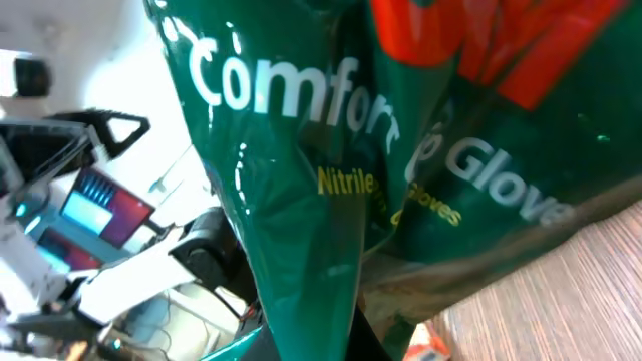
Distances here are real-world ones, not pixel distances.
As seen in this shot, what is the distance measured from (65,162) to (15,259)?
201 millimetres

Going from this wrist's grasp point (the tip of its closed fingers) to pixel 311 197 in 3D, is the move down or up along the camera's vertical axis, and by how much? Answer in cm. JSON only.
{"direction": "up", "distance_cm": 3.1}

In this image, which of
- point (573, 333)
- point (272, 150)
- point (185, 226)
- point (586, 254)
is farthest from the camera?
point (185, 226)

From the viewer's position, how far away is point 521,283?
23.0 centimetres

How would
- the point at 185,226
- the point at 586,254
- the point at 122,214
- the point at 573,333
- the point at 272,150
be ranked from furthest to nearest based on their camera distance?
the point at 122,214 → the point at 185,226 → the point at 586,254 → the point at 573,333 → the point at 272,150

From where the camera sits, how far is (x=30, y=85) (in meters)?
0.344

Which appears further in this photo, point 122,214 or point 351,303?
point 122,214

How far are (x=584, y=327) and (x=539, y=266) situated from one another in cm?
4.7

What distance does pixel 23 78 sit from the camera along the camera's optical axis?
0.338 meters

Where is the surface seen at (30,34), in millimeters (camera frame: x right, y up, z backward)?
(-2203, 1109, -2474)

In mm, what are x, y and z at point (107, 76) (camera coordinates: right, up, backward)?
(-1678, 819, -2574)

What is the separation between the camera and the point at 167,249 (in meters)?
0.394

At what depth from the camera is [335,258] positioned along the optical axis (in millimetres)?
67

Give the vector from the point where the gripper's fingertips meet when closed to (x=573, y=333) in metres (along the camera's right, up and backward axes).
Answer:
(0.151, -0.056, -0.095)

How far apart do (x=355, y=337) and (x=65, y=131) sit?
0.380 meters

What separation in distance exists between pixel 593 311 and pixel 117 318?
54.5cm

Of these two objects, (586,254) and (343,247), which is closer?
(343,247)

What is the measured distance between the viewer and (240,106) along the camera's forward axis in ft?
0.202

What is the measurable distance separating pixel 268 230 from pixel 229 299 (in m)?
0.394

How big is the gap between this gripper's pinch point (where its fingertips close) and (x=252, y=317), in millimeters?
371

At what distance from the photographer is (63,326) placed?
0.454 m

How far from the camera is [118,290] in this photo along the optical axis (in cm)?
44.3

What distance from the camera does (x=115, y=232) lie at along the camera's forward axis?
6.494 feet

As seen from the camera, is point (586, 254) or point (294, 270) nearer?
point (294, 270)

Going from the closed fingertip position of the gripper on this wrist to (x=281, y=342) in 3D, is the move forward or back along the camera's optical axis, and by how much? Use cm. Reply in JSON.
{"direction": "back", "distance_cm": 3.3}

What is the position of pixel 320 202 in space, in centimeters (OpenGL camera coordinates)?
(0.0, -0.5, -6.7)
